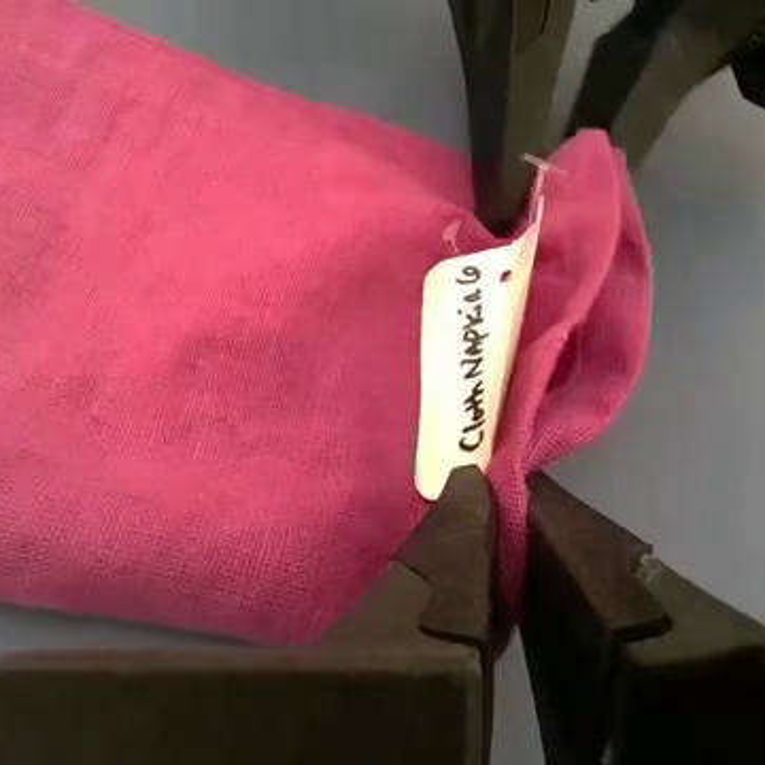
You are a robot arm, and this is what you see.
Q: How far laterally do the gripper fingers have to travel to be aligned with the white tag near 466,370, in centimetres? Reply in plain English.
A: To line the gripper up with the white tag near 466,370, it needs to move 0.4 cm left.
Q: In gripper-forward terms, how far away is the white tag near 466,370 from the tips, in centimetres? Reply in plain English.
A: Moving straight along its axis, the tool tip reaches the level of the white tag near 466,370 after 1.5 cm.
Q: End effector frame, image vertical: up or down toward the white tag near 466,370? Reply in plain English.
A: To point right at the white tag near 466,370, the image-frame shift for the gripper is up.
